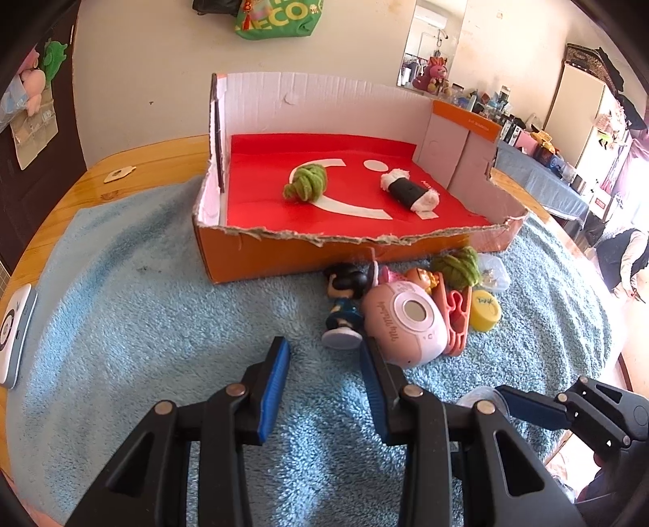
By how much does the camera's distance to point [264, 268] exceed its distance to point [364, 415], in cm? 3.1 centimetres
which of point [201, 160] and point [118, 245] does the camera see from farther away point [201, 160]
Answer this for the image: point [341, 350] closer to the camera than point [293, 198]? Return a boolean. true
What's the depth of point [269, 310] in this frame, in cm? 13.9 centimetres
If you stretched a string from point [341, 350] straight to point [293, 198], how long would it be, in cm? 13.8 centimetres
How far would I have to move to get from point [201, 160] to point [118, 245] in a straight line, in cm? 18.6 centimetres
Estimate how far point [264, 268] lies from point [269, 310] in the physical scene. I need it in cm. 2.5 centimetres
